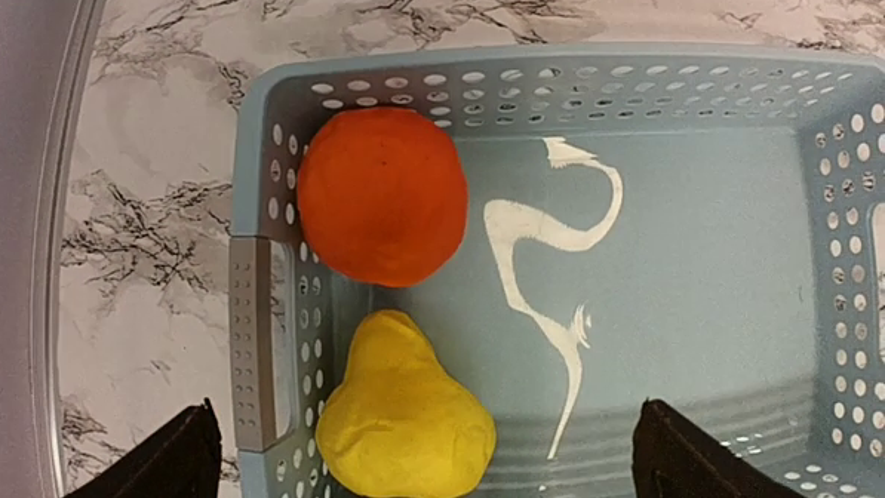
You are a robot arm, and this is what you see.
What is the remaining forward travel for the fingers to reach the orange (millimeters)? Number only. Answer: 101
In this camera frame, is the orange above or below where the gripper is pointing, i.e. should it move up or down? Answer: up
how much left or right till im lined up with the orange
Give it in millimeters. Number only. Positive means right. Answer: -15
